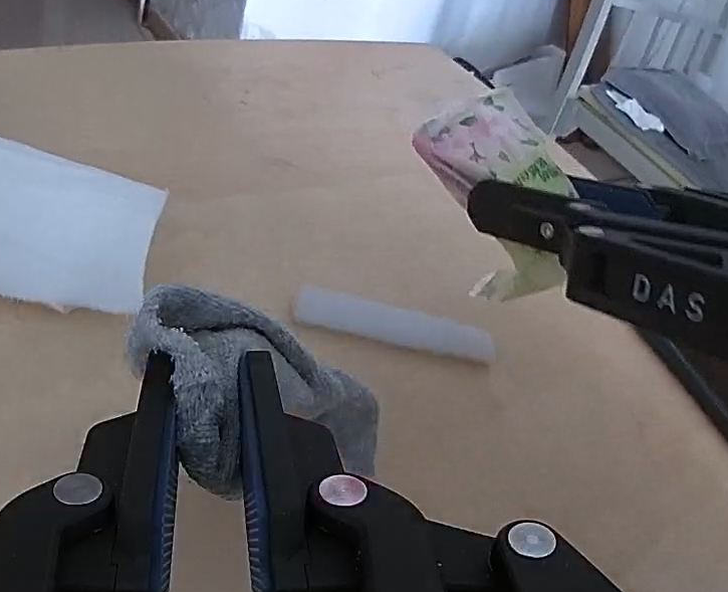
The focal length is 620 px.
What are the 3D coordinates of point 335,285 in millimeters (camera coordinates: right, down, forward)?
(-15, -5, 331)

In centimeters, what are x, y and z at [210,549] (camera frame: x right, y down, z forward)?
(-5.1, 9.5, 21.0)

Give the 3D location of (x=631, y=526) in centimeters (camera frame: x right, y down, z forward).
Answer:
(13.9, 11.6, 27.6)

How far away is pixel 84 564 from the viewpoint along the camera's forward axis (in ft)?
0.215

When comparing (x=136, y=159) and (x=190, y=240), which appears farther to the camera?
(x=136, y=159)

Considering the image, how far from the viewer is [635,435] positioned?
1.056ft

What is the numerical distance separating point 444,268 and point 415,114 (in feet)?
0.655

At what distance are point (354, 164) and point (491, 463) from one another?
235 millimetres

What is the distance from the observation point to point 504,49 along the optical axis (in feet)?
7.520

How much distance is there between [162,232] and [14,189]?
86 mm

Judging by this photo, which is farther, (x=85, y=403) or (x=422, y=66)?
(x=422, y=66)

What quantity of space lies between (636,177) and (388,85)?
115.0 cm

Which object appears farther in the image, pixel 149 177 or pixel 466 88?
pixel 466 88

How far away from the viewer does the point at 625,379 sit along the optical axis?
0.352m

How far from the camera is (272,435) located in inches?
3.66

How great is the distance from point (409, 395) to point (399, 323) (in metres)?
0.043

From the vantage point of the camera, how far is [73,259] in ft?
0.813

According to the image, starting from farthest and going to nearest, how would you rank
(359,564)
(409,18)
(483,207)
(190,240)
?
(409,18), (190,240), (483,207), (359,564)

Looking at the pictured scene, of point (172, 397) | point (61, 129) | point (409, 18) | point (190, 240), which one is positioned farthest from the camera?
point (409, 18)

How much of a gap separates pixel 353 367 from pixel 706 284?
191mm

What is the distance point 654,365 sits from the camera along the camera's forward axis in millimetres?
371

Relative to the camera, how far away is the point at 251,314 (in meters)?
0.138

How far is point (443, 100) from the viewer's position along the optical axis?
556 millimetres
